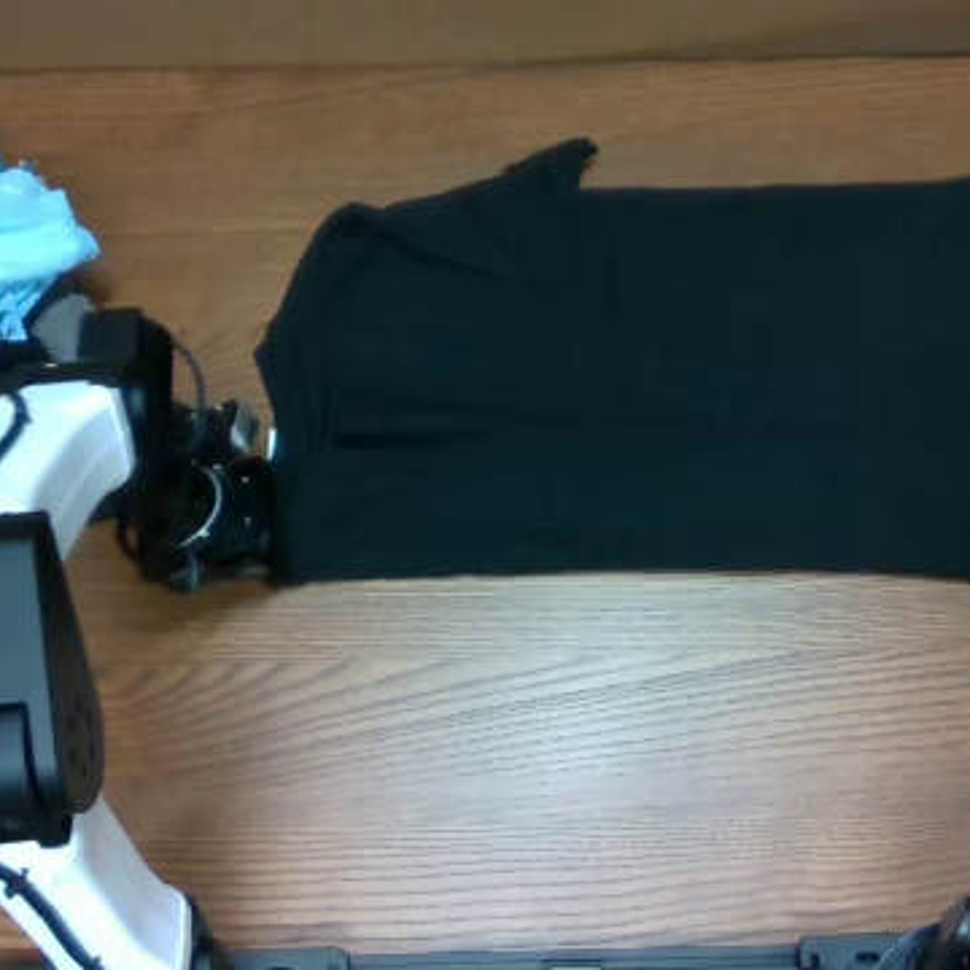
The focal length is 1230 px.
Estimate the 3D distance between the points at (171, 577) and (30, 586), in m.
0.358
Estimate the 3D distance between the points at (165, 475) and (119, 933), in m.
0.279
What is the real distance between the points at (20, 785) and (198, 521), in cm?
33.4
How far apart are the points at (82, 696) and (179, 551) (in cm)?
30.8
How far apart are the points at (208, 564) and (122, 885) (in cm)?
26.2
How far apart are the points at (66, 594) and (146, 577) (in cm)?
33.2
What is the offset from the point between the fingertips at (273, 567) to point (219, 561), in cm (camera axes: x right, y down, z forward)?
-2.1, -0.9, -7.9
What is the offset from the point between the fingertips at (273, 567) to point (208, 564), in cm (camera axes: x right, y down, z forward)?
-2.5, -0.8, -9.4
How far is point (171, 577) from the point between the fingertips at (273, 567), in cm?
10.2
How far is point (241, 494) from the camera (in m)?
0.832
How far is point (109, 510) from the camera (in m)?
0.756
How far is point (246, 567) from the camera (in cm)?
84.0
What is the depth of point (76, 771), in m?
0.496
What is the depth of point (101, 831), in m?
0.587
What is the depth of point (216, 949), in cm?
70.8
